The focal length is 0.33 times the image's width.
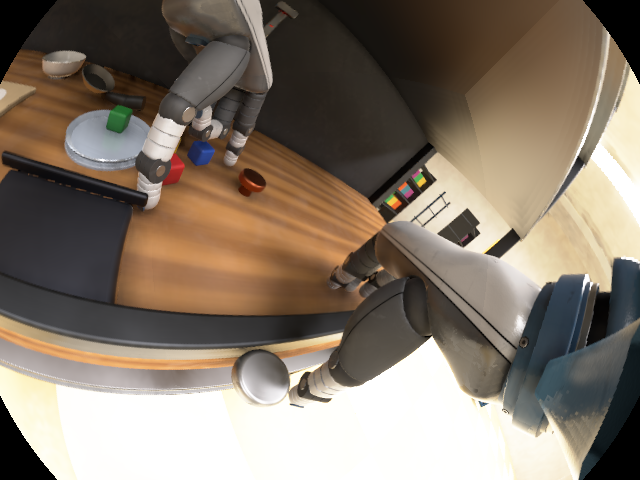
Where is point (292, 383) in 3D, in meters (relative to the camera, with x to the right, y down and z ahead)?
(-0.156, 0.812, 1.020)

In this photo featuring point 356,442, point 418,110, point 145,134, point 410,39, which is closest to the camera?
point 145,134

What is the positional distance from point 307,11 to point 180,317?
0.563 meters

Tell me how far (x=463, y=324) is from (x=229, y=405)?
108.2 cm

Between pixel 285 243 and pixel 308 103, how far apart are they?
0.406 metres

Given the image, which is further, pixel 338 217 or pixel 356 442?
pixel 356 442

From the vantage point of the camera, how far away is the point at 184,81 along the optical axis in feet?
0.328

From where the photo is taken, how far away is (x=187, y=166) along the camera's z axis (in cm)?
22.2

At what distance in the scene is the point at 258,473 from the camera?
0.517 metres

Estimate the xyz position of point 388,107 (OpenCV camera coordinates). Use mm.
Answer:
(208, -403, 543)

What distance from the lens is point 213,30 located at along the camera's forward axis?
0.085 m

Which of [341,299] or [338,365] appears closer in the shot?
[338,365]

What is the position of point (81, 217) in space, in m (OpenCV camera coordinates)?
(-0.158, -0.015, 0.078)

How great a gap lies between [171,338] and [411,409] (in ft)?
7.427

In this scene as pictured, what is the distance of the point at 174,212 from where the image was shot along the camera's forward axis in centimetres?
17.1

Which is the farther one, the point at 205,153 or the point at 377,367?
the point at 205,153

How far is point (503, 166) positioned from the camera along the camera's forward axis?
0.993ft

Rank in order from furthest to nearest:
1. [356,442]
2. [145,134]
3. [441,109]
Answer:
1. [356,442]
2. [441,109]
3. [145,134]

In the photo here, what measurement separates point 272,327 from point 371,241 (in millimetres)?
108

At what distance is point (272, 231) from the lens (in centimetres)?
26.6

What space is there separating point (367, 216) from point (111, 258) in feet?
2.111

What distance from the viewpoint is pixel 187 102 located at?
0.110 meters

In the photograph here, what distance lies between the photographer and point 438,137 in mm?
557
